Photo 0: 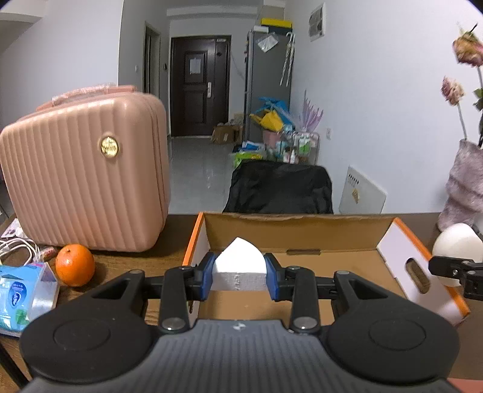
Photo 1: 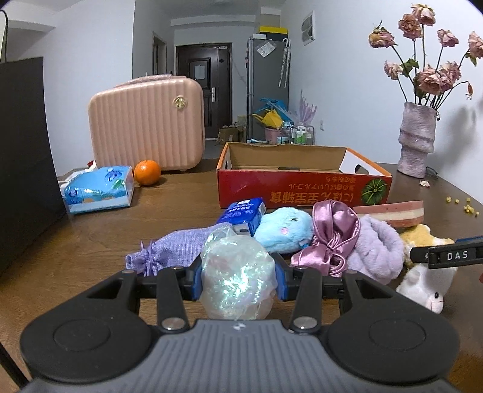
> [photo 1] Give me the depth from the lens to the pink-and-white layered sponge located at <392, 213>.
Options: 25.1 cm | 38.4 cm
25.1 cm
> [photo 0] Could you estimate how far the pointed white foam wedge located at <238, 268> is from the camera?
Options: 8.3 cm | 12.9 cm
12.9 cm
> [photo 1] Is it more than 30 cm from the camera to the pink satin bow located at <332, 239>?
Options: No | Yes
No
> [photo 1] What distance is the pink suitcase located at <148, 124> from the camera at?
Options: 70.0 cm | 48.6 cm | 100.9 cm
48.6 cm
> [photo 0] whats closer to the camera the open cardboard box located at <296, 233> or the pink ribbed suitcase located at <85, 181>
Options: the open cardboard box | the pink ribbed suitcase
the pink ribbed suitcase
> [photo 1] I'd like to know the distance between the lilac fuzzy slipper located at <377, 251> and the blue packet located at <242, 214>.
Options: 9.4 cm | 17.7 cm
17.7 cm
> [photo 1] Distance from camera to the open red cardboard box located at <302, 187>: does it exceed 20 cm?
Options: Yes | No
Yes
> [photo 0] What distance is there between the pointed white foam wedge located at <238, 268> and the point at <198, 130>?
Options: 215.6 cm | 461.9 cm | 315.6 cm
461.9 cm
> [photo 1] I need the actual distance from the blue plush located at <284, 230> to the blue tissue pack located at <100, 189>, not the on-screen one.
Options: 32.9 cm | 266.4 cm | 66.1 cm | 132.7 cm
32.9 cm
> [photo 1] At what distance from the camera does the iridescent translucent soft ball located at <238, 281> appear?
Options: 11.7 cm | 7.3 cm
11.7 cm
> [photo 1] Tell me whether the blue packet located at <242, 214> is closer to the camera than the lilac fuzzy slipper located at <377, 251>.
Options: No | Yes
No
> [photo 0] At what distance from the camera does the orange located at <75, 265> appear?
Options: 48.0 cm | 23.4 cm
23.4 cm
